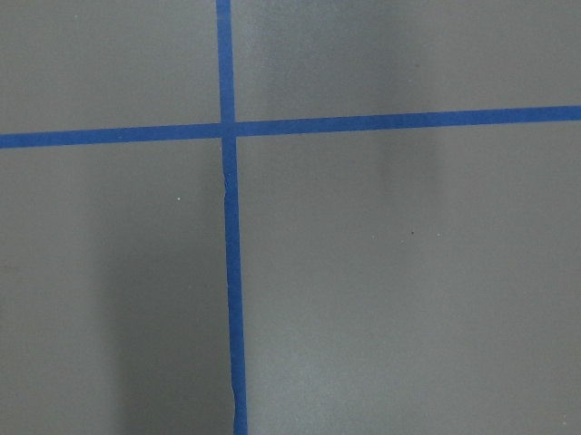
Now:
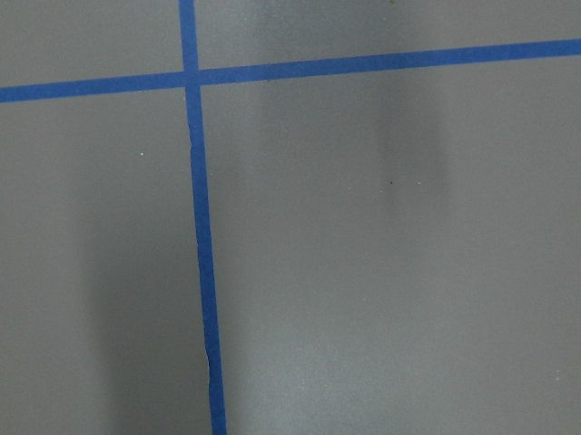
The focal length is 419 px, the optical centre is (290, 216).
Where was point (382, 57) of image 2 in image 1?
[406, 117]
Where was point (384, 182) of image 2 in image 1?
[405, 232]
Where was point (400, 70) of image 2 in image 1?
[423, 129]
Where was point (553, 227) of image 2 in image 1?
[562, 280]
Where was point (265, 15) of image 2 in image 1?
[299, 74]
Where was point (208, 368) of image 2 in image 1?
[233, 404]
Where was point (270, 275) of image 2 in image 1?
[296, 316]
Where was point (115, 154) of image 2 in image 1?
[153, 197]
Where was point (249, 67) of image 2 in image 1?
[282, 121]
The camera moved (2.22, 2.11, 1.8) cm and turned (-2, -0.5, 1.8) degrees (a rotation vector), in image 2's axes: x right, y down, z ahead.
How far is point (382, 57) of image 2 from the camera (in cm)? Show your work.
In image 1: (406, 117)
Lens distortion: small
With the camera's turn undone = (406, 117) rotated by (2, 0.5, -1.8) degrees = (408, 97)
Disparity in y = 97 - 57 = 40 px
Pixels from centre = 97 - 216 = -119 px
Depth = (focal length * move down - pixels from centre * move ahead) / disparity = (419 * 2.11 - (-119) * 1.8) / 40 = (884.09 - (-214.2)) / 40 = 1098.29 / 40 = 27.5 cm
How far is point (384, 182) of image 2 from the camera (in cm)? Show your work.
In image 1: (405, 232)
Lens distortion: small
With the camera's turn undone = (405, 232) rotated by (2, 0.5, -1.8) degrees = (409, 214)
Disparity in y = 214 - 182 = 32 px
Pixels from centre = 214 - 216 = -2 px
Depth = (focal length * move down - pixels from centre * move ahead) / disparity = (419 * 2.11 - (-2) * 1.8) / 32 = (884.09 - (-3.6)) / 32 = 887.69 / 32 = 27.7 cm
